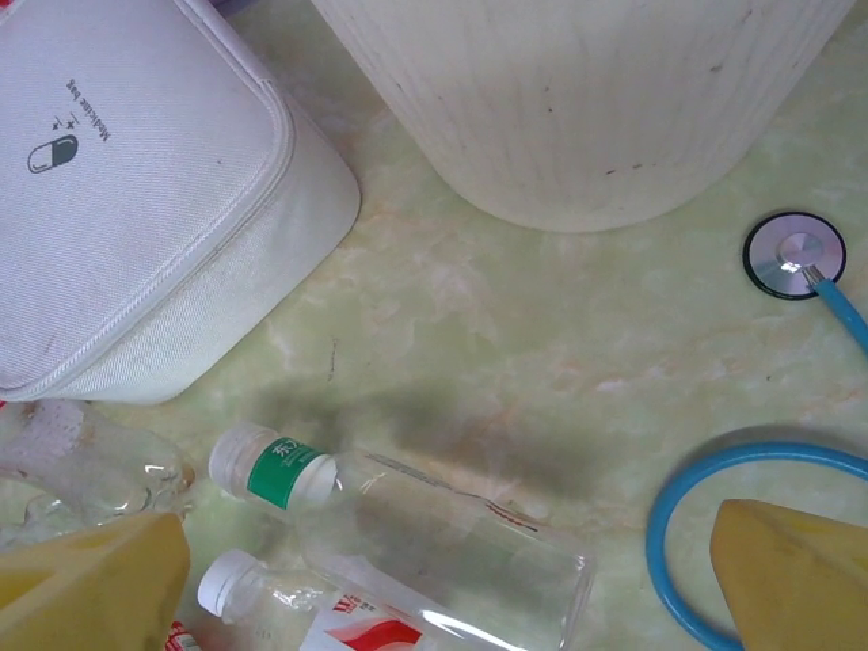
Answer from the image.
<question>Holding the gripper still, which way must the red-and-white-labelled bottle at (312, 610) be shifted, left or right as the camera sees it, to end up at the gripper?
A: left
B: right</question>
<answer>B</answer>
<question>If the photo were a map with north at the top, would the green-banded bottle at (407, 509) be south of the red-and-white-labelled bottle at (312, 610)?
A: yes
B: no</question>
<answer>B</answer>
